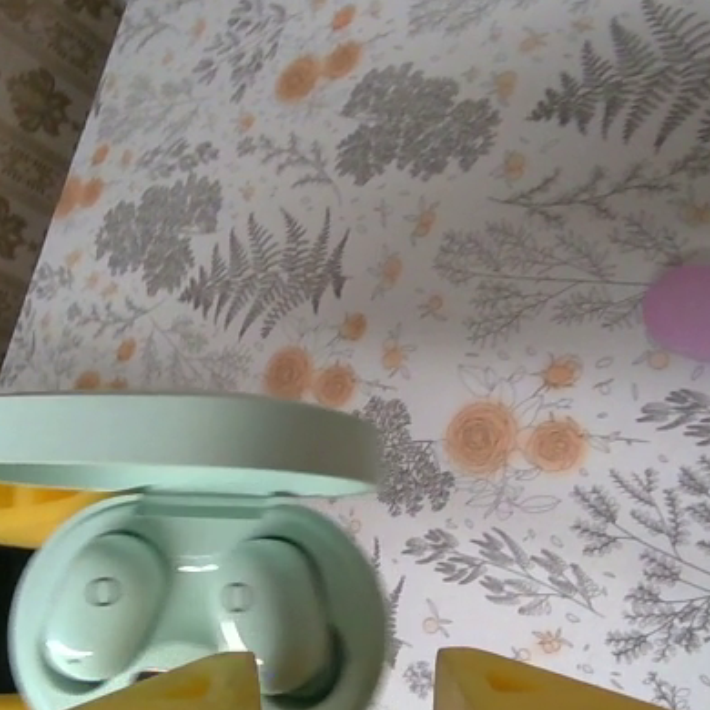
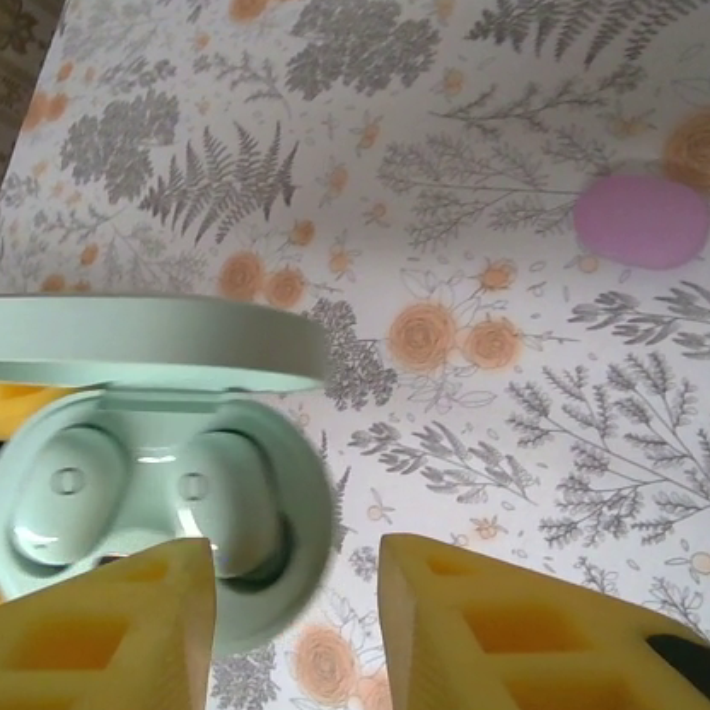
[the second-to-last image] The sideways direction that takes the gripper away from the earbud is right.
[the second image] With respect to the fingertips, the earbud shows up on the left side of the frame.
